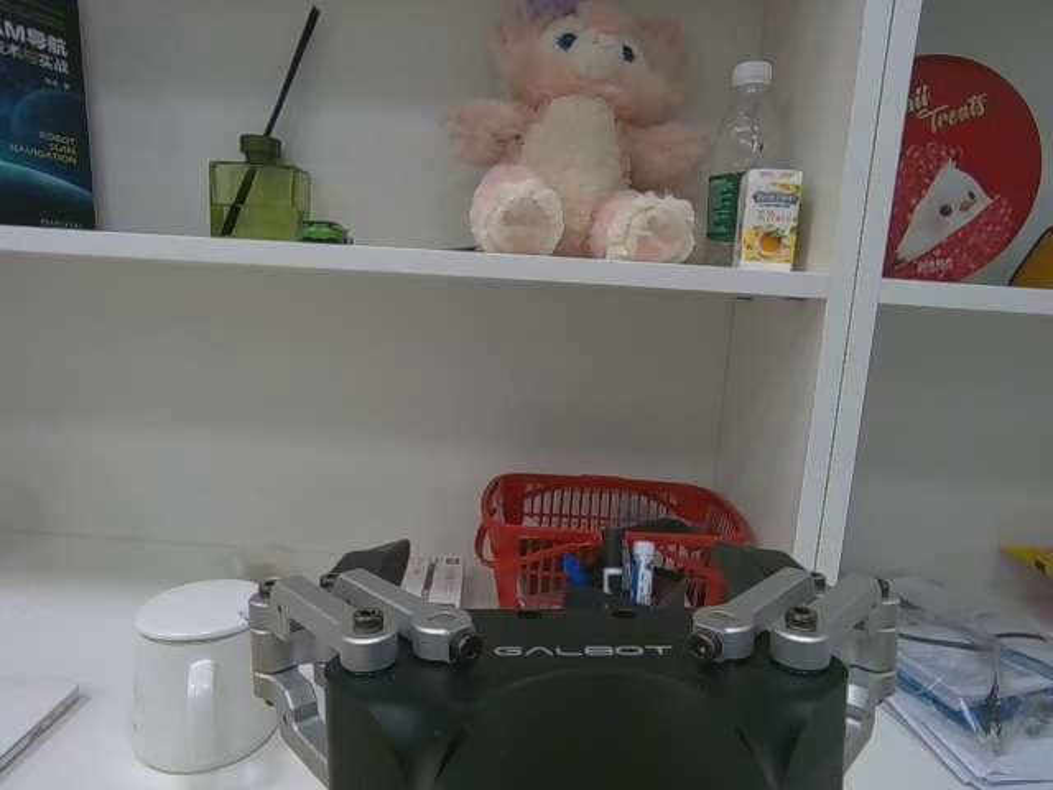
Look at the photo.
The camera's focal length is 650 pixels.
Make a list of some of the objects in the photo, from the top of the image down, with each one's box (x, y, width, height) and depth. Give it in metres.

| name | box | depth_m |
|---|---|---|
| pink plush toy | [448, 0, 255, 262] | 0.552 |
| dark blue book | [0, 0, 95, 229] | 0.622 |
| clear plastic bottle | [706, 61, 77, 204] | 0.529 |
| green glass diffuser bottle | [209, 135, 102, 105] | 0.638 |
| small juice carton | [734, 168, 69, 104] | 0.486 |
| red plastic basket | [475, 474, 277, 135] | 0.707 |
| white box | [401, 555, 63, 52] | 0.641 |
| clear plastic bag | [893, 578, 160, 176] | 0.504 |
| white mug | [130, 581, 146, 193] | 0.369 |

